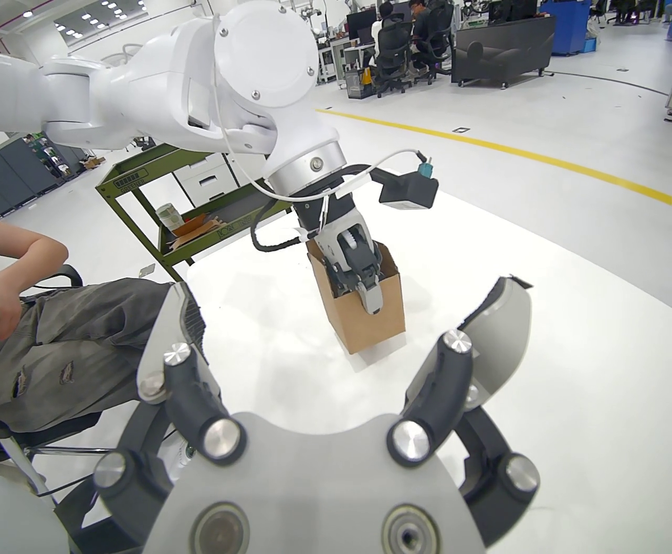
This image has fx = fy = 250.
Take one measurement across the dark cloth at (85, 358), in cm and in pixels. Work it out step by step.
Real size ≈ 29.8 cm
Edge pixels: (74, 288), (95, 412)
Size in pixels = sqrt((95 - 74)^2 + (412 - 288)^2) = 126 px
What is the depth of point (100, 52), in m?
3.88
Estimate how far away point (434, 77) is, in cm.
368.5
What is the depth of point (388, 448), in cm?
5.5
